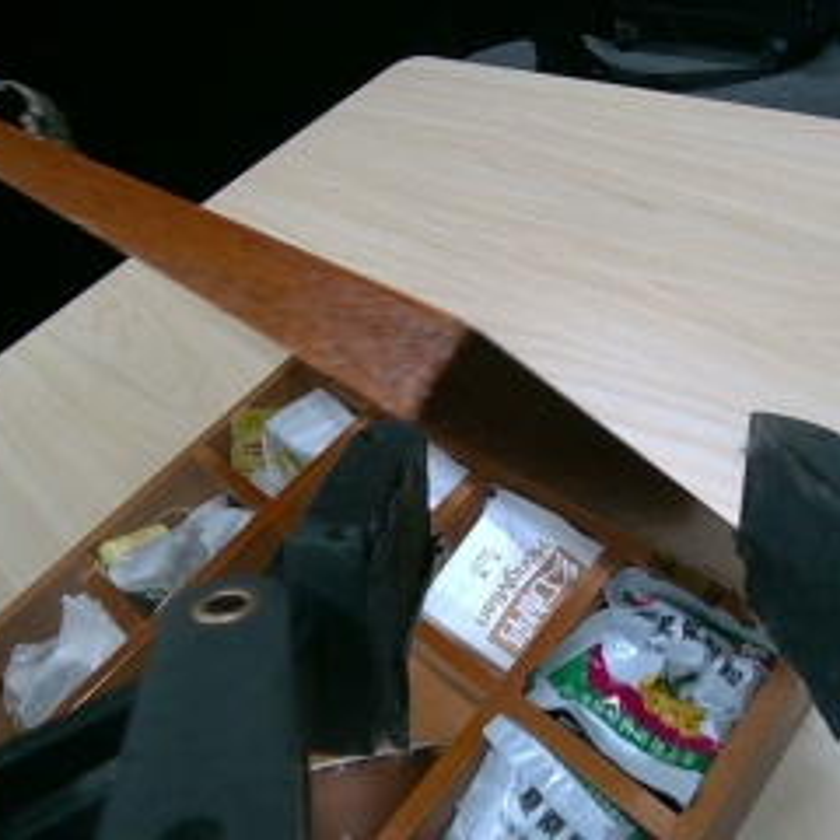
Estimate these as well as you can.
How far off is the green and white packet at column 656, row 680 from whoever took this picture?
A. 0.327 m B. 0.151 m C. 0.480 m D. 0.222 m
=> D
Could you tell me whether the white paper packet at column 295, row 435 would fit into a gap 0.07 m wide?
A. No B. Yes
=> B
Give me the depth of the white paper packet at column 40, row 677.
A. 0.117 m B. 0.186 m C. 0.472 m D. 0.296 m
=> D
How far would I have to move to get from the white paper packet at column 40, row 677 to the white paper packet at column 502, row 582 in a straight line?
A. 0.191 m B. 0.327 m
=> A
